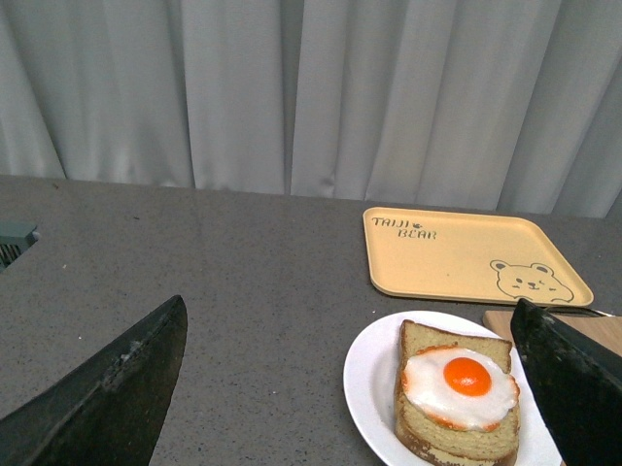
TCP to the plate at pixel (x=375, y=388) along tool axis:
0.175 meters
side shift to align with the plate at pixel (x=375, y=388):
right: 0.053 meters
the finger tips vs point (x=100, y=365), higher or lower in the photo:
higher
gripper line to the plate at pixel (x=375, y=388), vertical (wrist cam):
down: 0.249 meters
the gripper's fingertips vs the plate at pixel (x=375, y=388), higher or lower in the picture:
higher
